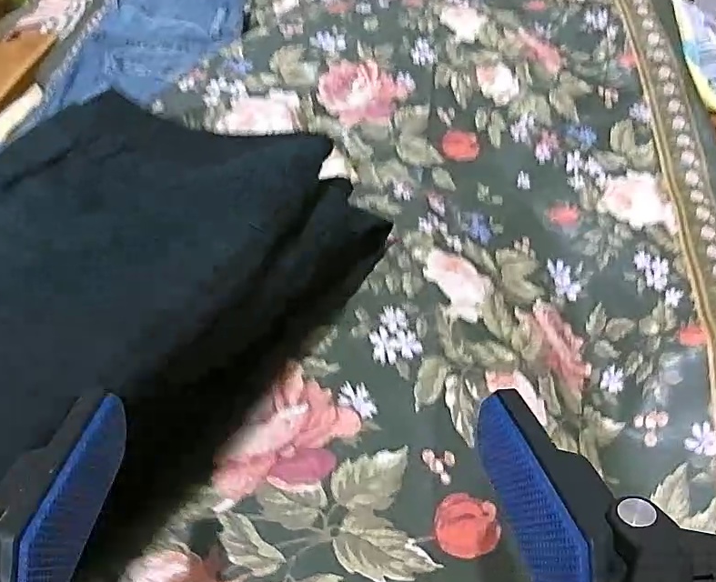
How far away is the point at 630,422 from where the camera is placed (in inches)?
10.64

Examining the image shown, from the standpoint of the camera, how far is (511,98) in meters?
0.41

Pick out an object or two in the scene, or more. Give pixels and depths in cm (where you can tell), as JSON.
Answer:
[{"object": "bedspread", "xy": [542, 165], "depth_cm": 38.6}, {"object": "black pants", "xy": [96, 274]}]

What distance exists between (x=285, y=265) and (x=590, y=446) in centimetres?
17.3

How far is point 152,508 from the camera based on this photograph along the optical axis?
0.524 ft

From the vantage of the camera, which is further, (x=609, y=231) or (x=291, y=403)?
(x=609, y=231)

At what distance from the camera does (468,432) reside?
8.37 inches

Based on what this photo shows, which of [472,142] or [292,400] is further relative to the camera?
[472,142]

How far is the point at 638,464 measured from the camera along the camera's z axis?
25.6cm

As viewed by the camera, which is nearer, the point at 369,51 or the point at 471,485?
the point at 471,485

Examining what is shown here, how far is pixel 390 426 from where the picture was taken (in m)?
0.20

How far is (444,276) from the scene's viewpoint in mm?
276

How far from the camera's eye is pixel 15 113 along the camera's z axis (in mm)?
568

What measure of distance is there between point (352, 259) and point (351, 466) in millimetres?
105

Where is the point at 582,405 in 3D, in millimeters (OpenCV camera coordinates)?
(117, 60, 272)

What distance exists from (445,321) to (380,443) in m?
0.07

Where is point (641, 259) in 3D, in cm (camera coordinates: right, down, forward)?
(18.3, -1.8, 32.9)

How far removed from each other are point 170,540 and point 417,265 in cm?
17.5
